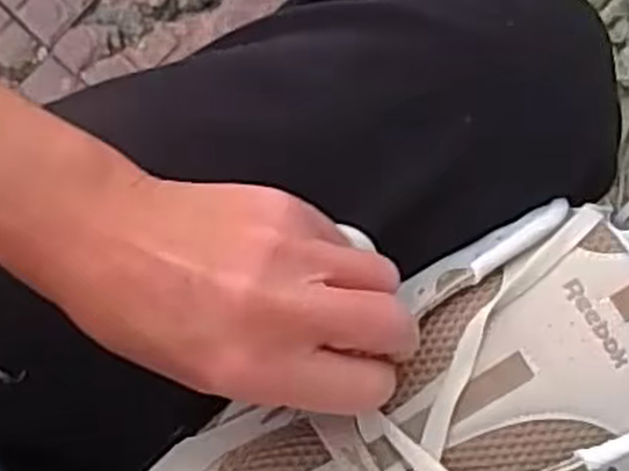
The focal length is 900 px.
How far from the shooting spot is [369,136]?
31.2 centimetres

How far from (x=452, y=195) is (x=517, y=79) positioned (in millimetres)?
46

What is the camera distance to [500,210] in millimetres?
328

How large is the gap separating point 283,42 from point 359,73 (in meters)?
0.038

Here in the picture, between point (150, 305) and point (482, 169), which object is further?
point (482, 169)

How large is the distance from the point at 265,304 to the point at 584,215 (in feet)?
0.443

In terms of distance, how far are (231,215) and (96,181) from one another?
0.149ft

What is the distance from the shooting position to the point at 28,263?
0.943 feet

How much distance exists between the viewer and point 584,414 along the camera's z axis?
11.89 inches

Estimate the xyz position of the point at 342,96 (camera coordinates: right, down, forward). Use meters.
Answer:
(0.010, -0.047, 0.312)

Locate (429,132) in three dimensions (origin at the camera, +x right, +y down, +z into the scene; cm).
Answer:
(4.0, -3.5, 31.0)

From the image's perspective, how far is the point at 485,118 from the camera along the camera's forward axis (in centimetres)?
30.9

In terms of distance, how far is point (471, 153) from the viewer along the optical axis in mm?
314

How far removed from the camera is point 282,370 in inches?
10.28

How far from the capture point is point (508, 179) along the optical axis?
1.056ft

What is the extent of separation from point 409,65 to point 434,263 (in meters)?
0.074

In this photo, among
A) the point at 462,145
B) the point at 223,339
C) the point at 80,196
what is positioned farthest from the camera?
the point at 462,145

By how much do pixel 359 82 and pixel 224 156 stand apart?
0.176ft

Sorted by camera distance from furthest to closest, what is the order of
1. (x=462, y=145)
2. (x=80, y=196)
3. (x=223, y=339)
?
(x=462, y=145) → (x=80, y=196) → (x=223, y=339)

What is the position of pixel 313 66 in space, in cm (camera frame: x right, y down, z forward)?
(0.0, -5.9, 31.9)

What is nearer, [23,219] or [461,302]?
[23,219]

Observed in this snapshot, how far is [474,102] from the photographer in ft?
1.003
